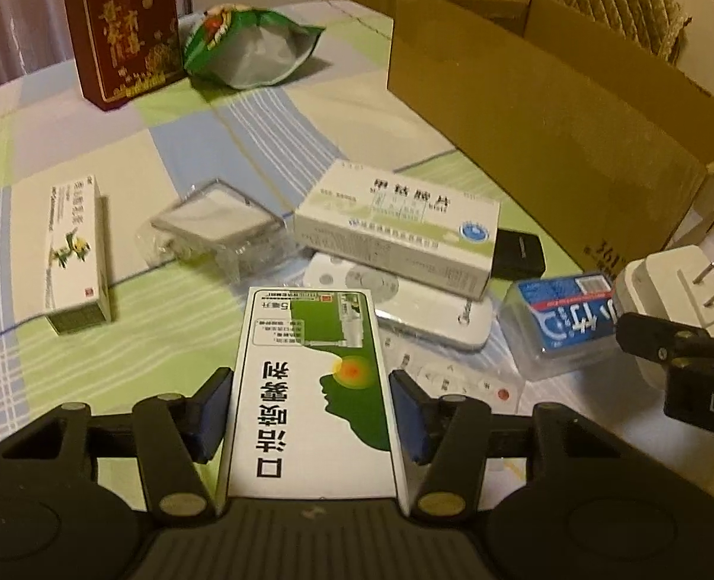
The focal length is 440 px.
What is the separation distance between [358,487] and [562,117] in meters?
0.269

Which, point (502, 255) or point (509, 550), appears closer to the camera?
point (509, 550)

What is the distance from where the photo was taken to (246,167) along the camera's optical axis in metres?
0.329

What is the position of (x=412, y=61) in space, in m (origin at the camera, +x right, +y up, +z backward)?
(0.057, 0.215, -0.377)

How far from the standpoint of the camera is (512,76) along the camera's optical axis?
0.928ft

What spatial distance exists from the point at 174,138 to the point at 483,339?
0.298 m

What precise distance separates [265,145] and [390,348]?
0.217 metres

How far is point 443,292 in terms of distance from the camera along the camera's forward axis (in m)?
0.251

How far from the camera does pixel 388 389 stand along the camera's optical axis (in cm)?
12.4

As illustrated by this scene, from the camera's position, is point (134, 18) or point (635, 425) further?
point (134, 18)

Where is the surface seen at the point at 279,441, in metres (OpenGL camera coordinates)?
(-0.018, -0.038, -0.104)

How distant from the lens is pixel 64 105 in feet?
1.220

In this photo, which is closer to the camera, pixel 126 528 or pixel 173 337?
pixel 126 528

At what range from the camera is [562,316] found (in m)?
0.229

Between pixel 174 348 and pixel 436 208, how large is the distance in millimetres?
172

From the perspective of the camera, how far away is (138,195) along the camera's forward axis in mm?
297

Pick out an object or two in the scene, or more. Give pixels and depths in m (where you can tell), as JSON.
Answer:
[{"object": "red box", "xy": [125, 23], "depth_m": 0.317}, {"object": "blue packet", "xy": [561, 320], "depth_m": 0.227}, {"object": "white remote", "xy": [419, 308], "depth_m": 0.245}, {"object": "small upright box", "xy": [78, 255], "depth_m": 0.227}, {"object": "large white medicine box", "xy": [401, 231], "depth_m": 0.243}, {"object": "clear plastic packet", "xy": [217, 225]}]

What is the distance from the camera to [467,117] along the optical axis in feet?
1.137
